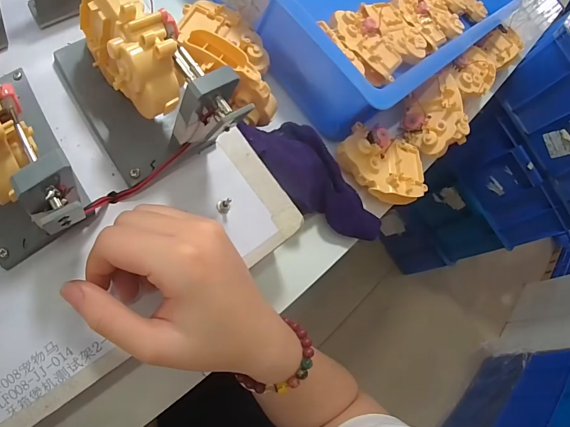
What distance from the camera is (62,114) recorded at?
0.22 m

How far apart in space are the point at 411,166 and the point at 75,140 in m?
0.32

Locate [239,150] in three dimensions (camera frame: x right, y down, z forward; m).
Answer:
(-0.032, -0.045, 0.270)

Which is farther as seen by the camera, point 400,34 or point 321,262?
point 400,34

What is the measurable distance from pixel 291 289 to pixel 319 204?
7.8 centimetres

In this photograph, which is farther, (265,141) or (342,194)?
(342,194)

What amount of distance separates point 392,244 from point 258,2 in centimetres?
107.3

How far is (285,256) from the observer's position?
0.34 m

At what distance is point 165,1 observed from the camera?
0.37m

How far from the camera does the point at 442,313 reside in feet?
4.48

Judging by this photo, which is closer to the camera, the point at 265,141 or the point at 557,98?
the point at 265,141

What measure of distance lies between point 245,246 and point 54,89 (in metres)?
0.17

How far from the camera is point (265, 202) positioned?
0.875 ft

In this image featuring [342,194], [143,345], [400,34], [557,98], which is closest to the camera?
[143,345]

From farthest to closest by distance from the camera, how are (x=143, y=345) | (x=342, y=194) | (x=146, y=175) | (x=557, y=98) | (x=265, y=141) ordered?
(x=557, y=98)
(x=342, y=194)
(x=265, y=141)
(x=146, y=175)
(x=143, y=345)

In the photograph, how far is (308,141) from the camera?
338 millimetres

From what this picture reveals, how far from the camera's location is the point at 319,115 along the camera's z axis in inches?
14.81

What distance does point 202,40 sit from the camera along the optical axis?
0.926ft

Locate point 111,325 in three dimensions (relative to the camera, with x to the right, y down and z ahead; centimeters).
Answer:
(-7.9, 5.3, 16.0)

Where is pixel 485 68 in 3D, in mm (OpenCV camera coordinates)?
(273, -191, 445)

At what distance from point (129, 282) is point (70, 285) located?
4.0 cm

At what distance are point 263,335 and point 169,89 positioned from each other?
143 millimetres

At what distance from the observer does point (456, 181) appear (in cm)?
93.3
